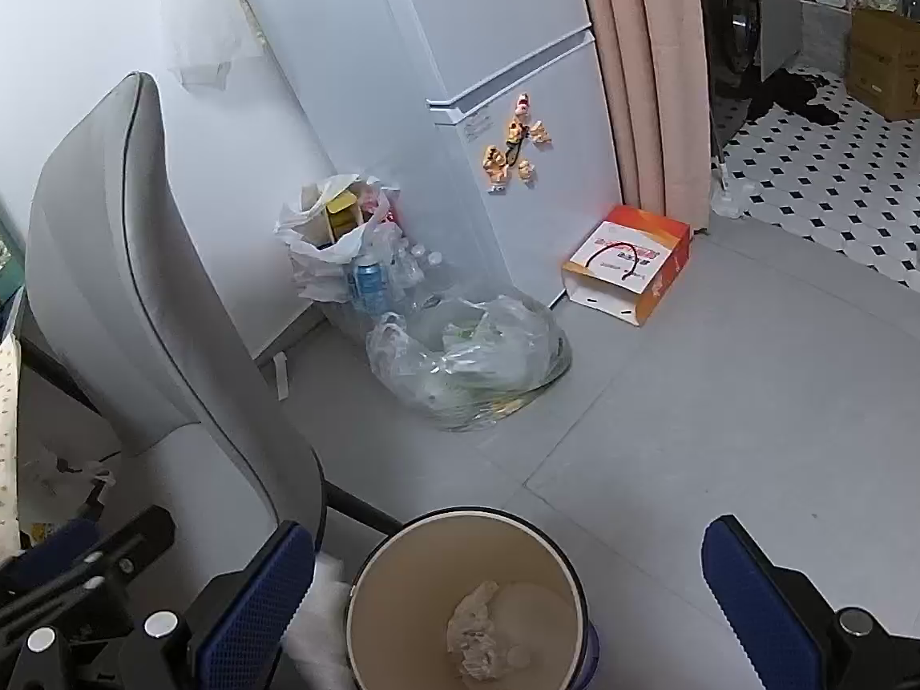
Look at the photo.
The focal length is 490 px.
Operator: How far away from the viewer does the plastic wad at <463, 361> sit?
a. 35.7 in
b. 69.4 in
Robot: a
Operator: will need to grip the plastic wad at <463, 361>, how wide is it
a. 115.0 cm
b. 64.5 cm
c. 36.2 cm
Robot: c
